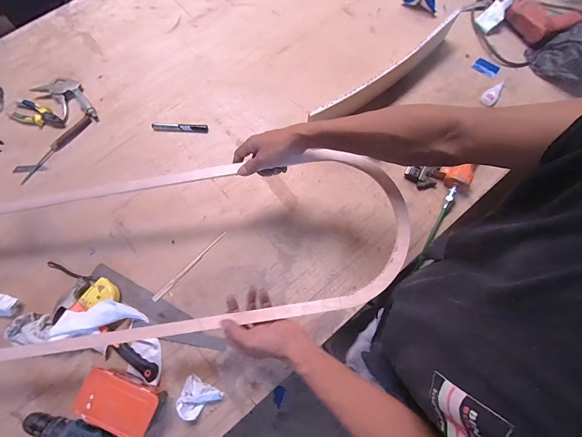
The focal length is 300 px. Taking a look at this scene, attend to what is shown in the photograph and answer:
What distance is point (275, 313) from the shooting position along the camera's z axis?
20.51 inches

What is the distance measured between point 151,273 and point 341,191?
0.477 m

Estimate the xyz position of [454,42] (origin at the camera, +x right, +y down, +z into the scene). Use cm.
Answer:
(45.2, -48.7, 83.9)

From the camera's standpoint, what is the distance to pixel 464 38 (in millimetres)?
841

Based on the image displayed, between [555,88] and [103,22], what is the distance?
1.236 m

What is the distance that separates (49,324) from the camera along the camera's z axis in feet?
2.037

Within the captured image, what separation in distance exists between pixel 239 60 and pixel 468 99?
0.628 metres

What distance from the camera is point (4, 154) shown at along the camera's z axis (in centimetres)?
75.9

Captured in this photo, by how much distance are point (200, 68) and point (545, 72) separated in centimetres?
91.4

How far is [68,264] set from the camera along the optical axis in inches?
26.90

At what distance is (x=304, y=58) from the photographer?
842mm

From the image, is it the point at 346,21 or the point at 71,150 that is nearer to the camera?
the point at 71,150

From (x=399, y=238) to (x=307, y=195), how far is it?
26.4cm

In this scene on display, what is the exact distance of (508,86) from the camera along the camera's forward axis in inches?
32.07

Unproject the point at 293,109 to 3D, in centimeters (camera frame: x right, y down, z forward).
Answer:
(0.6, -28.9, 80.6)

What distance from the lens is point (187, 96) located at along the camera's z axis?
81.7 cm

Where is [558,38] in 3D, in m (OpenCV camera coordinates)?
(0.689, -0.465, 0.782)

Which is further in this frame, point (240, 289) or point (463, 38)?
point (463, 38)

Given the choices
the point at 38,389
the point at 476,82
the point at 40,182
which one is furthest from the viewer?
the point at 476,82

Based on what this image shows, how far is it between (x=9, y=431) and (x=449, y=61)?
132.3 cm

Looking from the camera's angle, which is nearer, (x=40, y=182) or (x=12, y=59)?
(x=40, y=182)

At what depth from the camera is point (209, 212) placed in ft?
2.376

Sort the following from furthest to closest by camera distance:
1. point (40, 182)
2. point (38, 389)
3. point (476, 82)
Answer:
point (476, 82), point (40, 182), point (38, 389)
